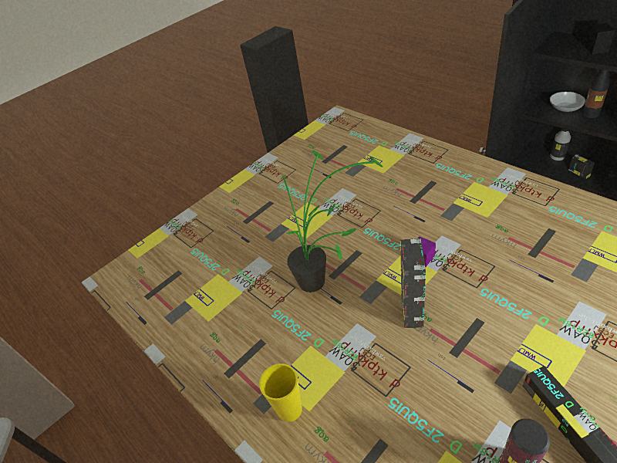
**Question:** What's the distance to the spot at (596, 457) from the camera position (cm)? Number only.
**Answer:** 73.4

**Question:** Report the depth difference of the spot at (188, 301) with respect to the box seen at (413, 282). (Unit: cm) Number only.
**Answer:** 25.3

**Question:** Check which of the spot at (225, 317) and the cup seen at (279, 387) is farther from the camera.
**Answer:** spot at (225, 317)

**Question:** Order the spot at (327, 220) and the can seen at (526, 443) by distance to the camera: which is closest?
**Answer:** can seen at (526, 443)

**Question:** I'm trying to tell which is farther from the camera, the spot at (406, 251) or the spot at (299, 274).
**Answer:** spot at (299, 274)

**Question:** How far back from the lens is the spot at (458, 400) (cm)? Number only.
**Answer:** 87.1

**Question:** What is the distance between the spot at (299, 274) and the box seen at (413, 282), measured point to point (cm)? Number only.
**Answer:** 26.8

